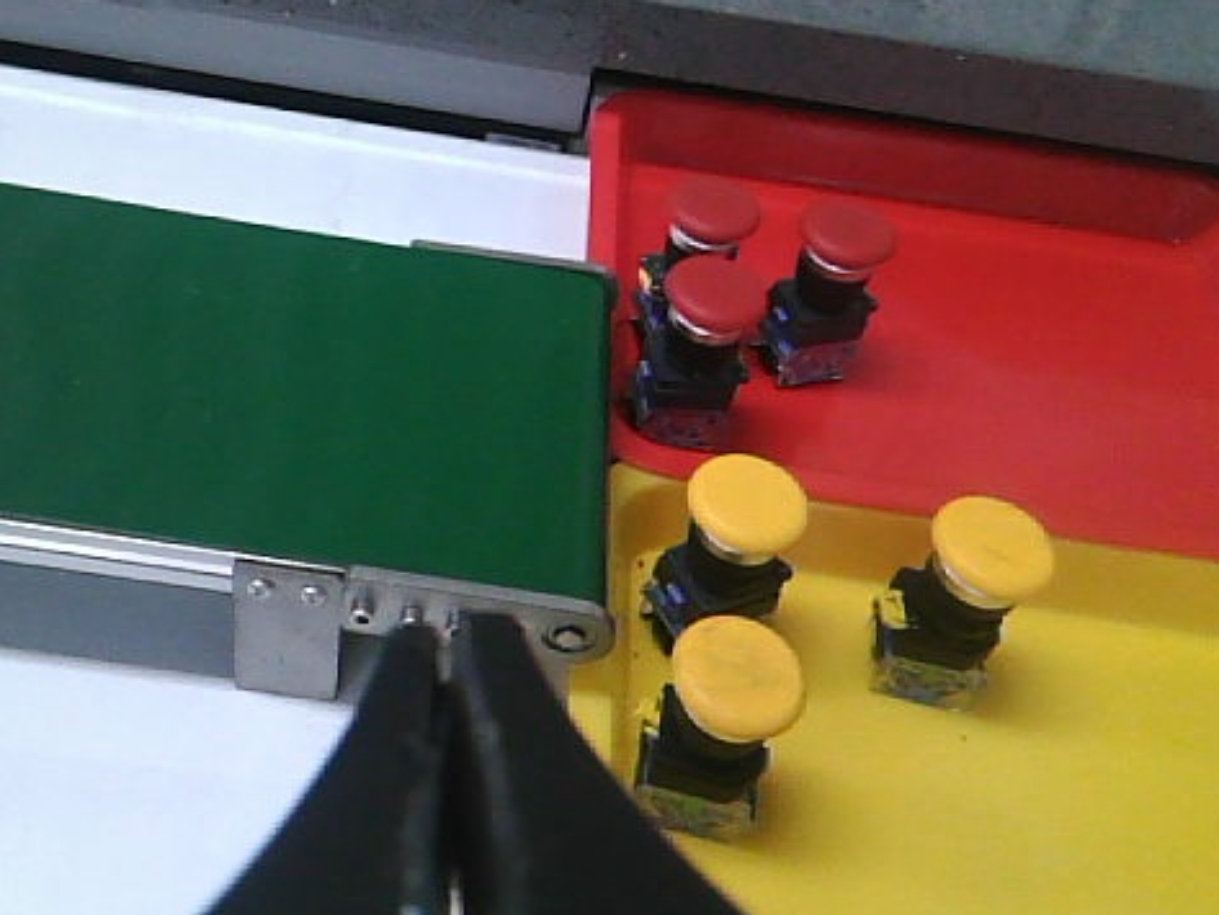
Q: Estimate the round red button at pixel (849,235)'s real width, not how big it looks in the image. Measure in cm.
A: Somewhere near 3.6 cm.
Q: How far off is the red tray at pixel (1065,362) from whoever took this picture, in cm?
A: 56.6 cm from the camera.
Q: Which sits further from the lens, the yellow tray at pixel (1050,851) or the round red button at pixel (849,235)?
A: My answer is the round red button.
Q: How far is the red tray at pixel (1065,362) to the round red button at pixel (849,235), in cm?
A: Around 14.8 cm.
